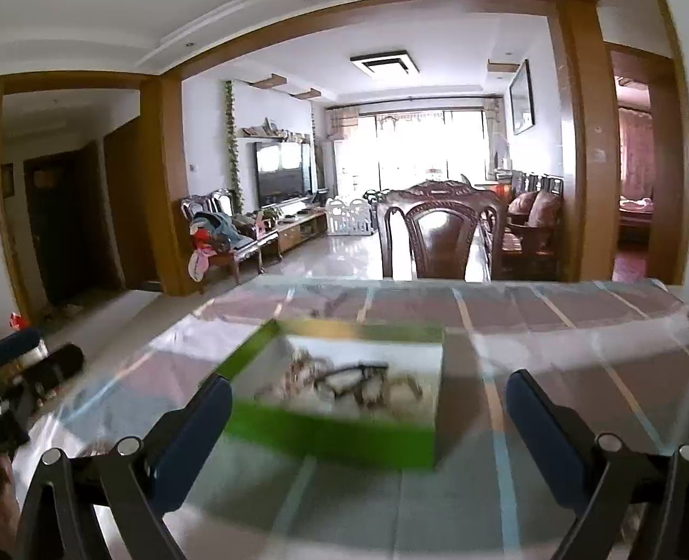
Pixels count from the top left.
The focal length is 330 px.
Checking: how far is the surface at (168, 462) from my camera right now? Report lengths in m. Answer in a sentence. I'd estimate 0.07 metres.
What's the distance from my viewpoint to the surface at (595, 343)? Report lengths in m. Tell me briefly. Looks like 0.43 metres.
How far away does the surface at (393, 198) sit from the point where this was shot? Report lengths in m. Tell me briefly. 1.11 metres.
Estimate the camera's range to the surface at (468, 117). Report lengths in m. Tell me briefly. About 5.04 metres.
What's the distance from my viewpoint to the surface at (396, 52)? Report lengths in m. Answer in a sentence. I'd estimate 3.35 metres.
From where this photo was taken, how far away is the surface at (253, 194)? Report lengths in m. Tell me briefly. 4.32 metres, roughly.
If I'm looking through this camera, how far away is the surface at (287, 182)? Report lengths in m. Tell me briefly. 5.05 metres.
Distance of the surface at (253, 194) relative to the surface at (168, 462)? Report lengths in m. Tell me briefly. Best guess: 4.58 metres.
